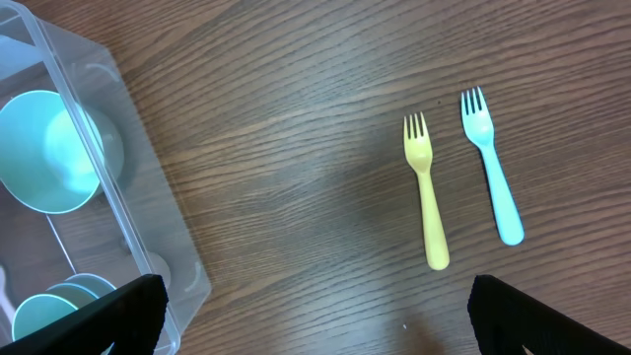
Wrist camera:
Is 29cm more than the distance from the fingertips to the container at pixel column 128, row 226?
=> Yes.
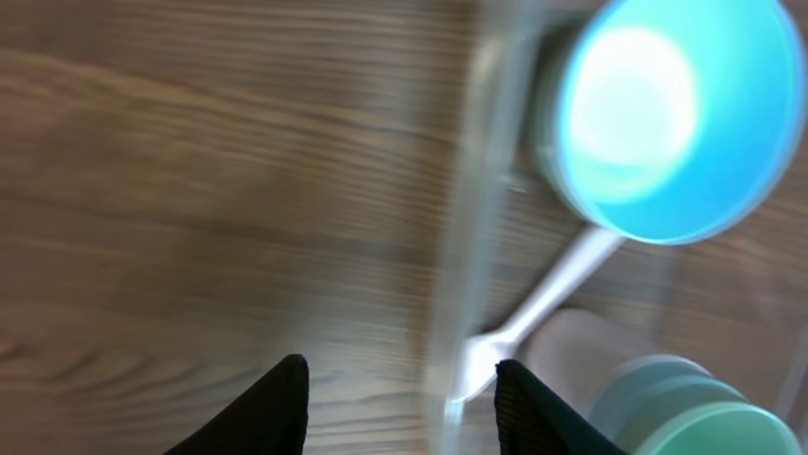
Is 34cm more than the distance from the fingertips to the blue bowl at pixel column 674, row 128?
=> Yes.
